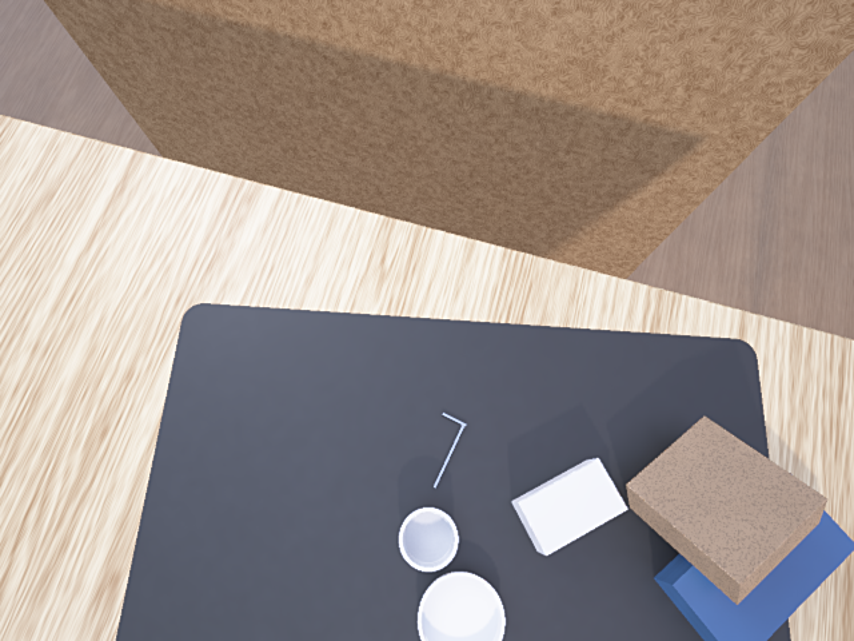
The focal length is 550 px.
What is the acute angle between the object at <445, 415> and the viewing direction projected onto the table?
23°

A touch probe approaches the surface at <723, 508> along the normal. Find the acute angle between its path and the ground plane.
56°

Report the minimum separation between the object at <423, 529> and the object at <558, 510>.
42 millimetres

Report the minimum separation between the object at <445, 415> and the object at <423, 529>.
14 millimetres

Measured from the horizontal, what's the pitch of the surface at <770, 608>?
0°

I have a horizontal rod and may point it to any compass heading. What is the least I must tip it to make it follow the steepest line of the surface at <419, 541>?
0°

